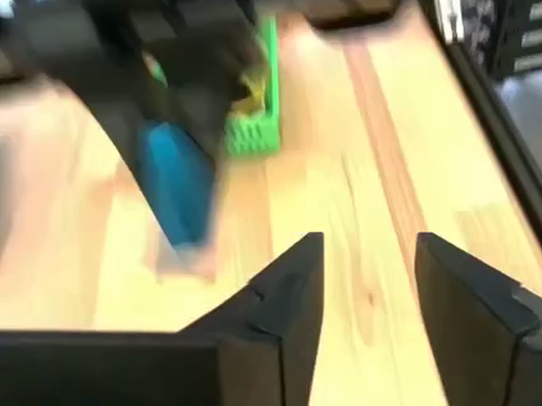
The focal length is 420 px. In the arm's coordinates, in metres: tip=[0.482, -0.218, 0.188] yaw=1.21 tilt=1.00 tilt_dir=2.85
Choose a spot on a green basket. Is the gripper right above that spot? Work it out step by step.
Green basket: at (254, 131)
Going straight down, the gripper lands at: (383, 389)
Error right in the image: about -0.088 m
Error up in the image: about 0.183 m
Image right, in the arm's axes = (cos(yaw), sin(yaw)) = (cos(1.21), sin(1.21)) = (0.353, 0.936)
Image up, in the arm's axes = (-sin(yaw), cos(yaw)) = (-0.936, 0.353)
Move = error right * image right + error up * image up = -0.088 * (0.353, 0.936) + 0.183 * (-0.936, 0.353) = (-0.202, -0.018) m
Goal = tip + move = (0.482, -0.218) + (-0.202, -0.018) = (0.280, -0.236) m
Distance to move = sqrt((-0.202)^2 + (-0.018)^2) = 0.203 m
Lined up (within 0.02 m)? 0.203 >= 0.02, so no
